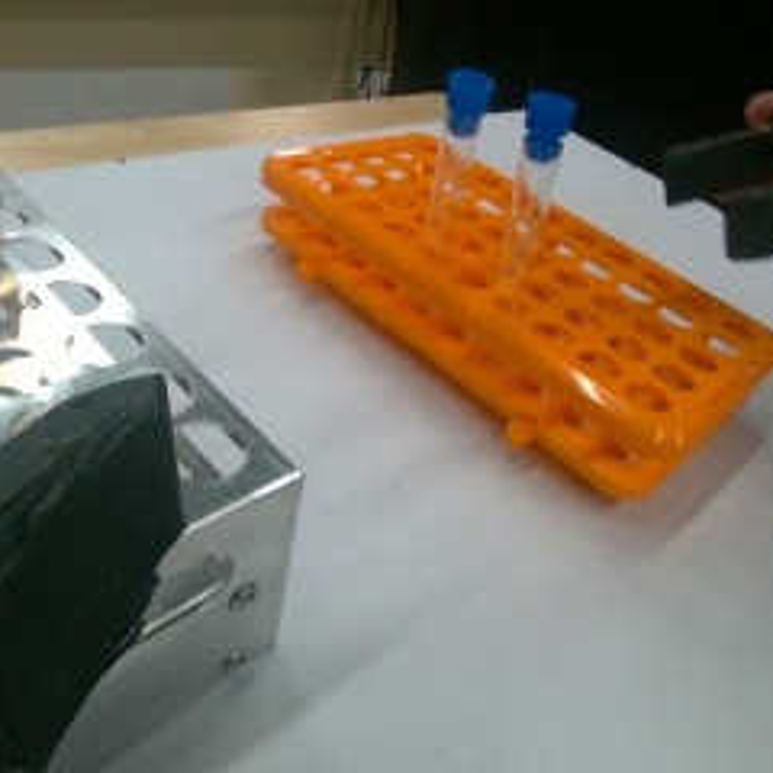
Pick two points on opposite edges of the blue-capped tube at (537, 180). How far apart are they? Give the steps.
Physical span ≈ 7.0 cm
Opposite edges: (520, 277), (554, 93)
Apparent span = √((554 - 520)² + (277 - 93)²) = 187 px
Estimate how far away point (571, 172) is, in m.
0.566
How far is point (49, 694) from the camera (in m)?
0.064
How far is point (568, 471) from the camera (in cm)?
29.3
